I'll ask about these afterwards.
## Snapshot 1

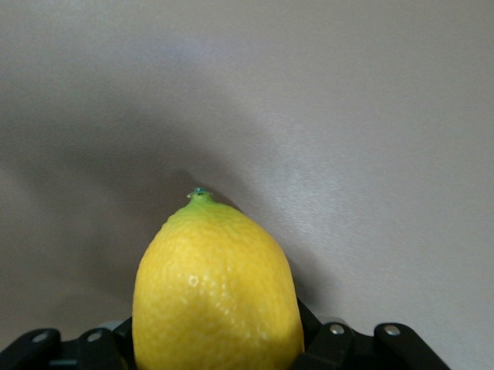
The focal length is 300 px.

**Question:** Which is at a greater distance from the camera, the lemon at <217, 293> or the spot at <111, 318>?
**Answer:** The spot at <111, 318>.

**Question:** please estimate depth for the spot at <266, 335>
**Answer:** 0.091 m.

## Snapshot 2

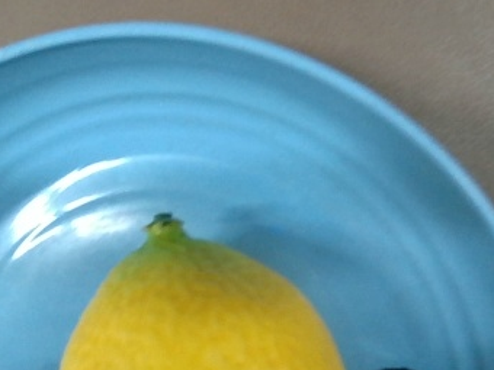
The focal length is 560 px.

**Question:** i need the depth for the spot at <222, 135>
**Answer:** 0.146 m.

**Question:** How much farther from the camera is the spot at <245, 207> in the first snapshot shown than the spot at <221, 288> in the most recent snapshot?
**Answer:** 0.026 m.

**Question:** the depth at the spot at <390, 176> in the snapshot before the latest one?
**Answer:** 0.145 m.

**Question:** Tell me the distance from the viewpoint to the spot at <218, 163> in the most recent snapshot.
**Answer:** 0.149 m.

